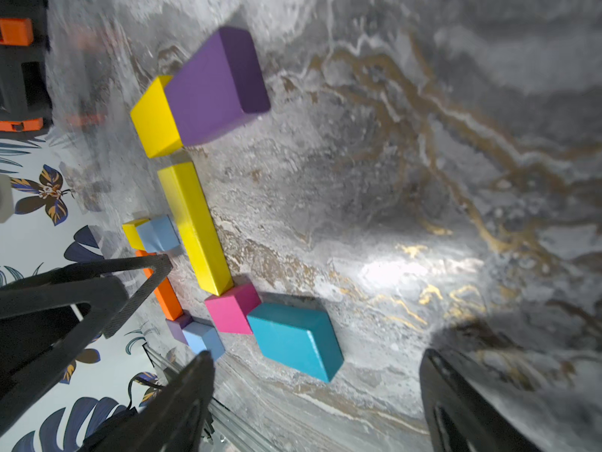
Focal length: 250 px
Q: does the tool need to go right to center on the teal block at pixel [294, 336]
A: no
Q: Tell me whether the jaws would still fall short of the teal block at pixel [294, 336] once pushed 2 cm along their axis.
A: yes
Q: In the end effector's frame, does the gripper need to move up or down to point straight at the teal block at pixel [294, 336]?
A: down
